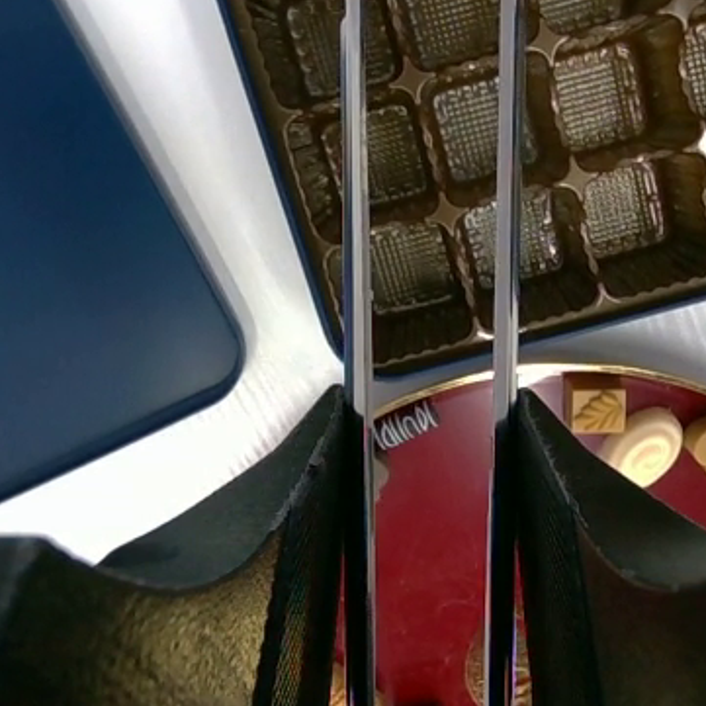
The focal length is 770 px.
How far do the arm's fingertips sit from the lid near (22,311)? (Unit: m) The lid near (22,311) is 0.226 m away.
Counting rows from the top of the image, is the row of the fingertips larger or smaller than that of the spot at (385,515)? The row number is smaller for the fingertips.
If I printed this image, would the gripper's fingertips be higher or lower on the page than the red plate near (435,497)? In the image, the gripper's fingertips appear higher than the red plate near (435,497).
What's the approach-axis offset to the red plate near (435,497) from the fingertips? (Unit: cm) 6.6 cm along the approach axis.
